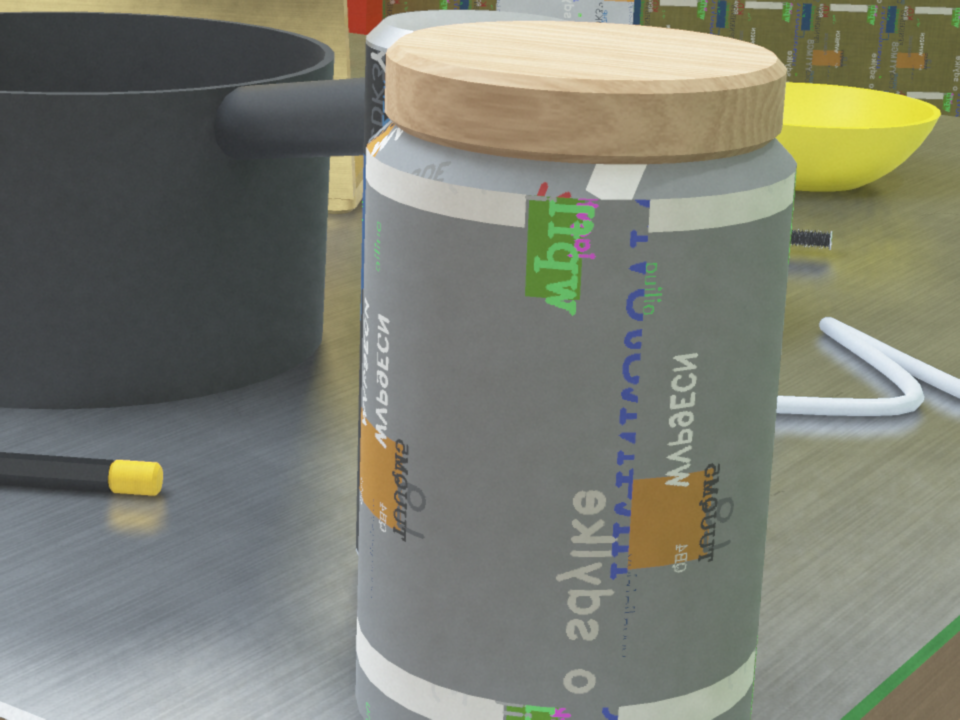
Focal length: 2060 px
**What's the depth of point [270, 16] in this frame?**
81 cm

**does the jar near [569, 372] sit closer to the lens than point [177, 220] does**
yes

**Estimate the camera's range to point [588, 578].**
38 cm

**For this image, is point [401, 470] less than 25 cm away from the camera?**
no

